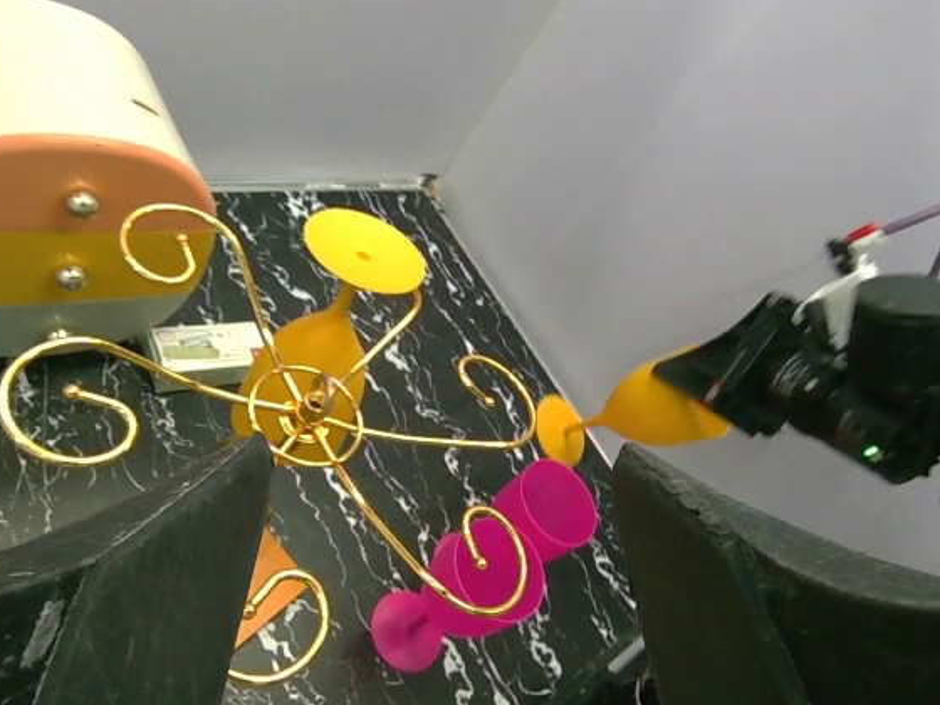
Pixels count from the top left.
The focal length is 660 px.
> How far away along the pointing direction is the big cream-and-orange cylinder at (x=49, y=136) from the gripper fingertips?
The big cream-and-orange cylinder at (x=49, y=136) is 29.6 cm ahead.
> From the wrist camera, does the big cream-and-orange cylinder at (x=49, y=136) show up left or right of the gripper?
For the big cream-and-orange cylinder at (x=49, y=136), it's left.
